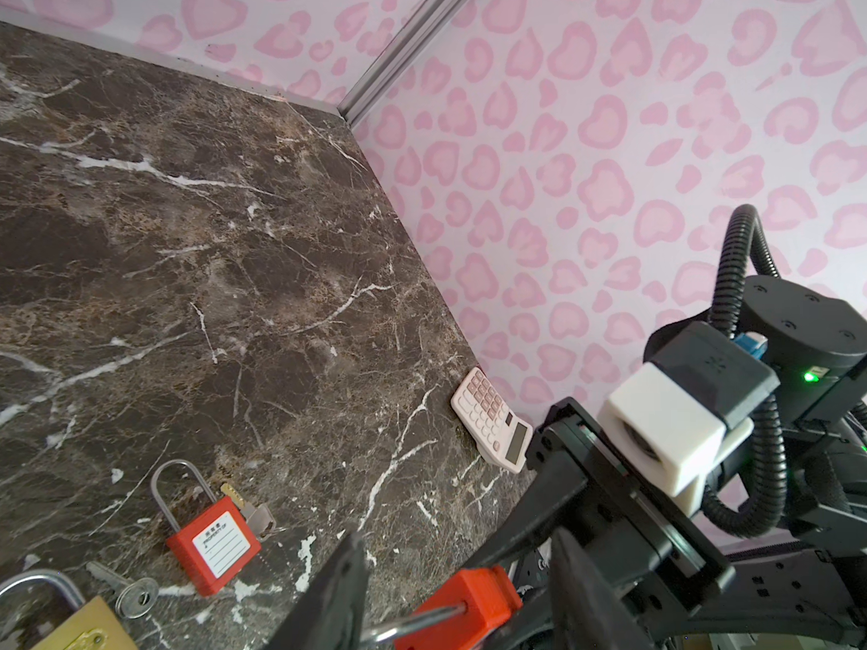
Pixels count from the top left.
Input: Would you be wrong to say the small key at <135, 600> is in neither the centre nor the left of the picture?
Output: yes
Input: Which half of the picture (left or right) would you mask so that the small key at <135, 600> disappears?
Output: left
